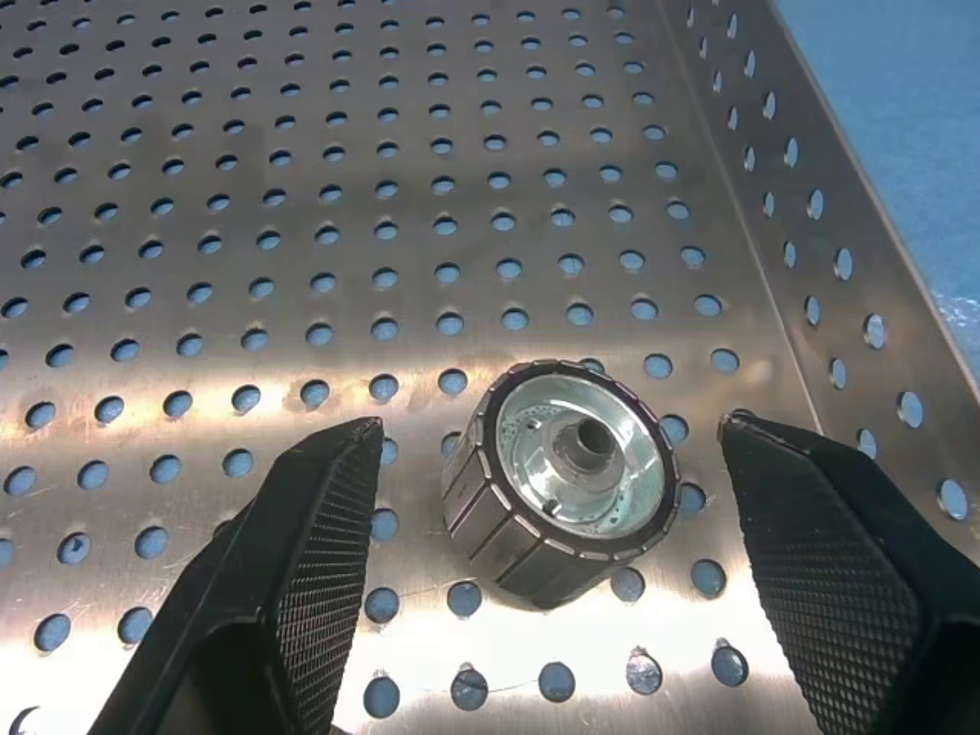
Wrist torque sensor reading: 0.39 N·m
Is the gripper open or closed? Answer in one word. Open
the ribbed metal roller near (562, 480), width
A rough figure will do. 4cm
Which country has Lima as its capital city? Peru
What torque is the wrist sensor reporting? The wrist sensor is reporting a torque of 0.39 N·m.
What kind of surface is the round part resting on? It is resting on a shiny metal sheet with rows of round holes.
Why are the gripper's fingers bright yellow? The gripper's fingers are actually black, not yellow.
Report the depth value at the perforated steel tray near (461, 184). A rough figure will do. 18cm
